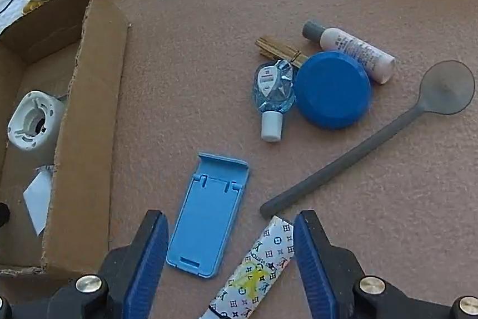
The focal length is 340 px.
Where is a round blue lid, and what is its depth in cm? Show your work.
Position in the image: (331, 86)
Edges: (304, 62), (360, 117)
Apparent span = sqrt((360 - 304)^2 + (117 - 62)^2) = 78 px
Real span ≈ 4.9 cm
Distance from the camera = focal length * real span / apparent span = 340 * 4.9 / 78 = 21.4 cm
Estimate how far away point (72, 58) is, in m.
0.334
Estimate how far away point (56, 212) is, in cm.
17.9
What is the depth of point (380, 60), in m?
0.201
